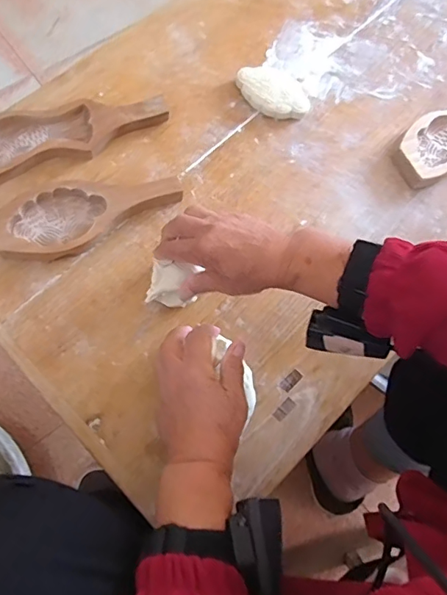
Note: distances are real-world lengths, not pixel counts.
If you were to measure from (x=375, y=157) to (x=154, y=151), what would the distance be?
0.279 meters

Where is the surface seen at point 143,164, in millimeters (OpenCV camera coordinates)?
(-98, -163, 583)

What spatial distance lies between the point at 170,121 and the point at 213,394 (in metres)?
0.363

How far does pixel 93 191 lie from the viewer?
53.6 cm

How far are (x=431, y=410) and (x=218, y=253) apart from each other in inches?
13.37

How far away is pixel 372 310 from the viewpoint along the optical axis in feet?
1.291

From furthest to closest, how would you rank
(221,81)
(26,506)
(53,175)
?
(221,81) > (53,175) > (26,506)

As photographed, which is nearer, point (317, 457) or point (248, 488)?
point (248, 488)

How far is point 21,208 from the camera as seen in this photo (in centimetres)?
52.4

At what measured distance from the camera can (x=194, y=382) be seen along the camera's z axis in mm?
421

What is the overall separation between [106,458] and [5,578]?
153mm

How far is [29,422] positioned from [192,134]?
50.8 centimetres

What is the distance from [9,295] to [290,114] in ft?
1.340

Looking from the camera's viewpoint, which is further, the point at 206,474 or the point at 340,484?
the point at 340,484

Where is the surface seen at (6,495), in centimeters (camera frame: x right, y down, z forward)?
(-16.2, 14.8, 36.1)

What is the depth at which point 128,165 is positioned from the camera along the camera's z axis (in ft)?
1.902

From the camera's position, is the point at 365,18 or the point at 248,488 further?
the point at 365,18

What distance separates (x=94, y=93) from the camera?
1.961ft

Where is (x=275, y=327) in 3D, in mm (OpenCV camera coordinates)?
(55, 33, 547)

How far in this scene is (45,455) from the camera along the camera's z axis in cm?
75.3

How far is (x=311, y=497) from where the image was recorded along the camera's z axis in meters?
0.779

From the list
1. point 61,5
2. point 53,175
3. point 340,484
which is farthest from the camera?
point 61,5

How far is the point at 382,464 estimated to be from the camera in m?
0.625
